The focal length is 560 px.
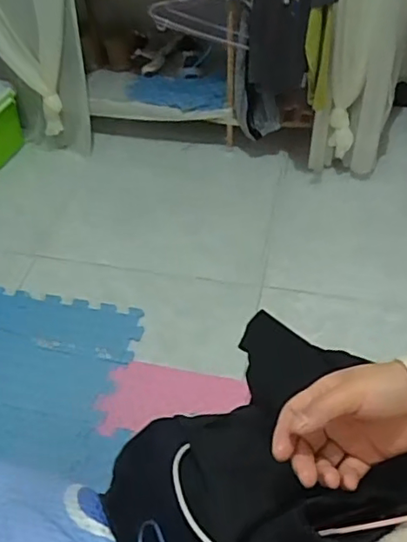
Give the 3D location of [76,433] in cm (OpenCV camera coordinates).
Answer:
(-24.7, 31.7, 111.1)

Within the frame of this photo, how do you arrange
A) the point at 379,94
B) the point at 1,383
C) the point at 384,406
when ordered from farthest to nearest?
the point at 379,94
the point at 1,383
the point at 384,406

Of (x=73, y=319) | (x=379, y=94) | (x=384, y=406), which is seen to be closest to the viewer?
(x=384, y=406)

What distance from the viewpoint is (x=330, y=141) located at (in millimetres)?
1628

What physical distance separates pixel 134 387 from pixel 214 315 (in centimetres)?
26.0

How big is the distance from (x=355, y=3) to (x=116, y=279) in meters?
0.862

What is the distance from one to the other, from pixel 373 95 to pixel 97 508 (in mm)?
1360

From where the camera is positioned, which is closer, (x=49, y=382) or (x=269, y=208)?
(x=49, y=382)

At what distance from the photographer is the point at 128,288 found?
1389 mm

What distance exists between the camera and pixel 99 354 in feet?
4.080

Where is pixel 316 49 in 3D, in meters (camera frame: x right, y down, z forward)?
(0.266, -0.522, 1.282)

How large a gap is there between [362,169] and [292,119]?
0.884 feet

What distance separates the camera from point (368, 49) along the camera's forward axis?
4.517ft

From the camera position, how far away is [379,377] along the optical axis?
1.315 ft

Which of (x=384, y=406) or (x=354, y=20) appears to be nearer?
(x=384, y=406)

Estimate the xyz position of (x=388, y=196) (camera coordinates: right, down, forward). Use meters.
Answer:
(0.568, -0.228, 1.668)

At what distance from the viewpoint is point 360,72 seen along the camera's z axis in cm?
143.7

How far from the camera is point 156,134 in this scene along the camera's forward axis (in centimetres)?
182.5

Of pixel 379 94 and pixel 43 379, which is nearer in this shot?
pixel 43 379

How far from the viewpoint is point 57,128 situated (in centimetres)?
173.7

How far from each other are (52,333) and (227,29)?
95.0cm

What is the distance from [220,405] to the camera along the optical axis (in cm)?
116.7

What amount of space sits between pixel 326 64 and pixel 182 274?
24.93 inches
